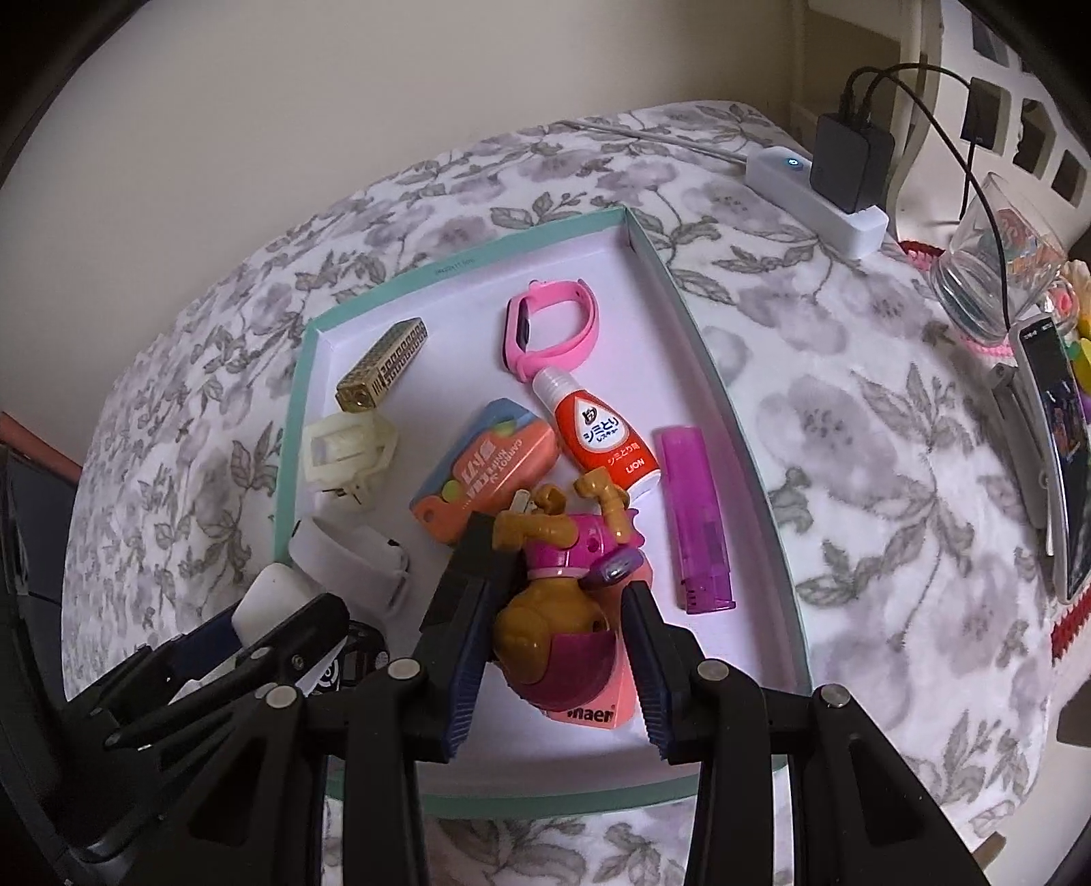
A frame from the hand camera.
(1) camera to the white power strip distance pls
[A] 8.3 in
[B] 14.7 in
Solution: A
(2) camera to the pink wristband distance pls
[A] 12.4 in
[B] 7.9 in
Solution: B
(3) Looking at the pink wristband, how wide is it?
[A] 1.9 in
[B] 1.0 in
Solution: A
